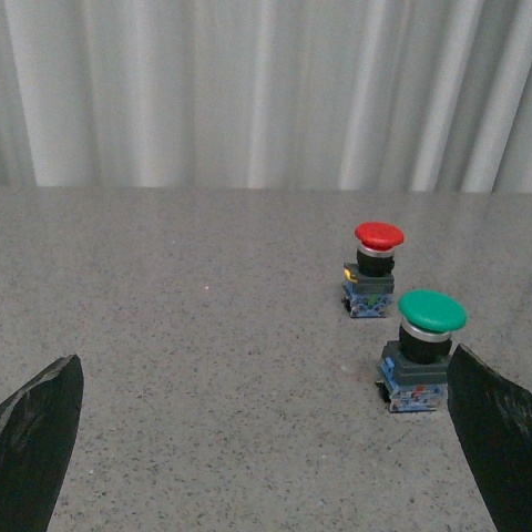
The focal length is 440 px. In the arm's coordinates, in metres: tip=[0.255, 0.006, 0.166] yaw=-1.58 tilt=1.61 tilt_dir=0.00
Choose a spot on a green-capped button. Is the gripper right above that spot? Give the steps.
Green-capped button: pixel (432, 310)
Spot straight below the gripper: below the image
Offset right in the image ≈ 0.119 m
Offset up in the image ≈ 0.137 m
Image right, in the arm's axes = (cos(yaw), sin(yaw)) = (cos(-1.58), sin(-1.58)) = (-0.009, -1.000)
Image up, in the arm's axes = (-sin(yaw), cos(yaw)) = (1.000, -0.009)
Move = offset right * image right + offset up * image up = 0.119 * (-0.009, -1.000) + 0.137 * (1.000, -0.009) = (0.136, -0.120) m
Target = tip + move = (0.255, 0.006) + (0.136, -0.120) = (0.391, -0.114) m
Length of the move = sqrt(0.136^2 + (-0.120)^2) = 0.181 m
Lined up (within 0.02 m)? 0.181 >= 0.02, so no
